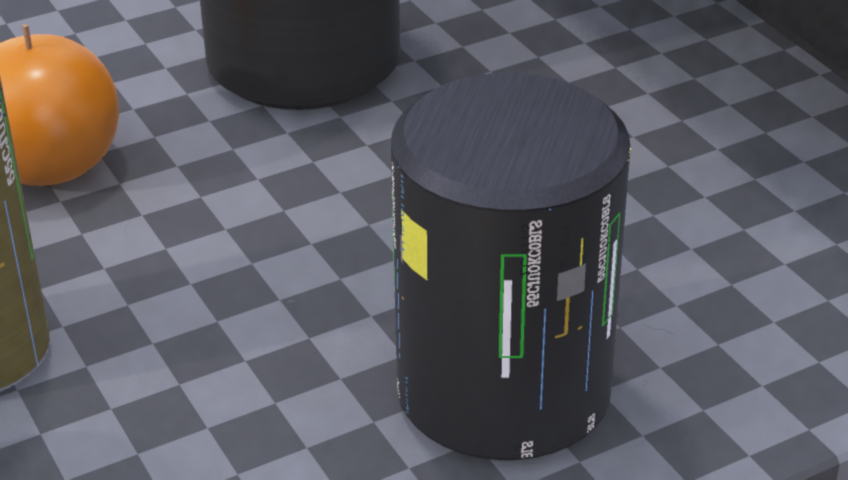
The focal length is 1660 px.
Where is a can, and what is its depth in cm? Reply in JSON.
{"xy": [507, 262], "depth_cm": 49.5}
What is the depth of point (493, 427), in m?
0.536
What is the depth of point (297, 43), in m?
0.696
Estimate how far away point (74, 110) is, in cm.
64.7
